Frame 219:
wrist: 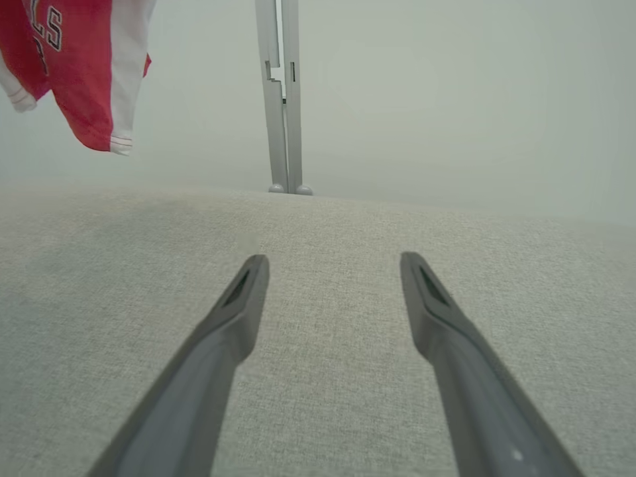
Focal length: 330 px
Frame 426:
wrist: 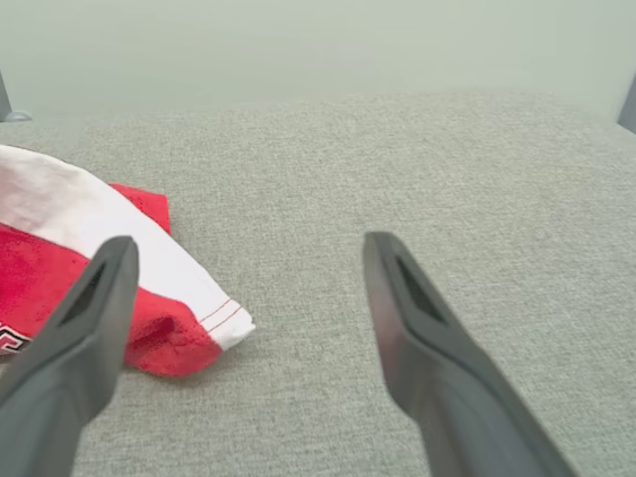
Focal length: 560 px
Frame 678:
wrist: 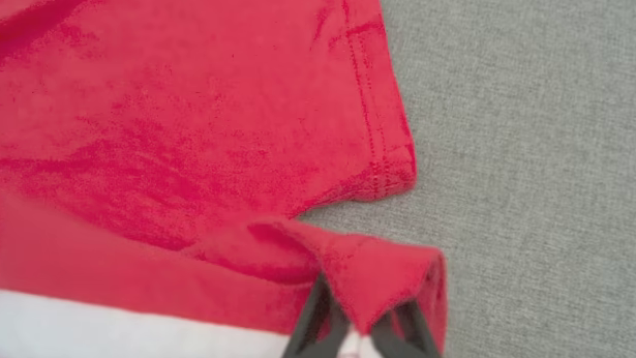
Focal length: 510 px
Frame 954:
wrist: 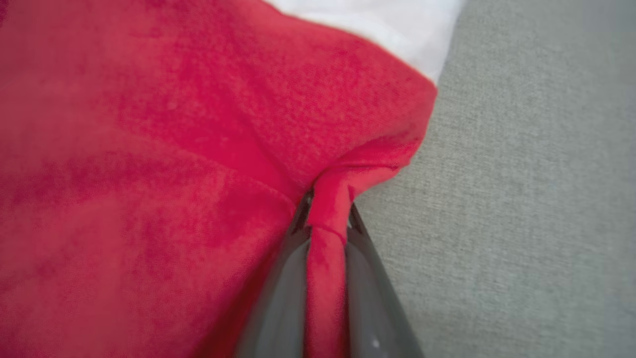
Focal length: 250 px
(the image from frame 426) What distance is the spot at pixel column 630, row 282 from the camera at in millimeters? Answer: roughly 287 millimetres
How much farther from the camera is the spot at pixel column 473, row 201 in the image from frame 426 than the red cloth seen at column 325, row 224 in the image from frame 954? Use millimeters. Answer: 252 millimetres
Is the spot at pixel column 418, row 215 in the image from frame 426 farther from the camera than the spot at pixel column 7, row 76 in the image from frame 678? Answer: yes
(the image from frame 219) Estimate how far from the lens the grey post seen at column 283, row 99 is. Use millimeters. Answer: roughly 688 millimetres
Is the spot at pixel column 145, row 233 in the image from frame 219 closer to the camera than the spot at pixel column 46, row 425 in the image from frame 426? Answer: no
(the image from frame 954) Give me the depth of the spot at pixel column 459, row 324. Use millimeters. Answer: roughly 95 millimetres
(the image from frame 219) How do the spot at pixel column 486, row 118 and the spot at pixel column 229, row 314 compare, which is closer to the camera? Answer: the spot at pixel column 229, row 314
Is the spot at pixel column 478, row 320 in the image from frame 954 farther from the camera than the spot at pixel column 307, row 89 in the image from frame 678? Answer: no
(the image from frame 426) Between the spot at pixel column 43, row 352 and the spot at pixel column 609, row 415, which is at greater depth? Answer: the spot at pixel column 609, row 415
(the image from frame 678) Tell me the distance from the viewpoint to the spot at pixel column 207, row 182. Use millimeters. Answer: roughly 216 millimetres
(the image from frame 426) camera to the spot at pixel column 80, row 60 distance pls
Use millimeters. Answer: roughly 677 millimetres
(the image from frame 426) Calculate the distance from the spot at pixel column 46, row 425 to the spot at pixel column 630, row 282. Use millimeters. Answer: roughly 283 millimetres
